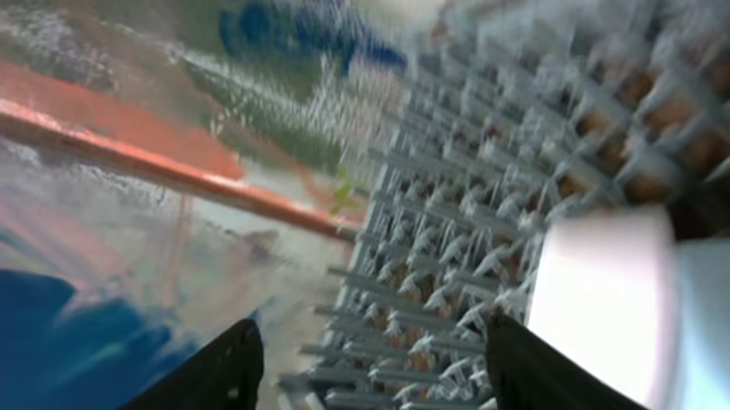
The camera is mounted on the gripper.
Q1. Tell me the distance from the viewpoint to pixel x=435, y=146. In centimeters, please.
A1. 46.9 cm

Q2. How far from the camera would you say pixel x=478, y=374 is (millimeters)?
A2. 321 mm

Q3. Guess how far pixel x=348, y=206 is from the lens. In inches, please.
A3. 24.2 in

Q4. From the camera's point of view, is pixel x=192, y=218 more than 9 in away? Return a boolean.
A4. true

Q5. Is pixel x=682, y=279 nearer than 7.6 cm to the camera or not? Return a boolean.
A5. false

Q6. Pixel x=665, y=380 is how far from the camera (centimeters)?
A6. 13.3 cm

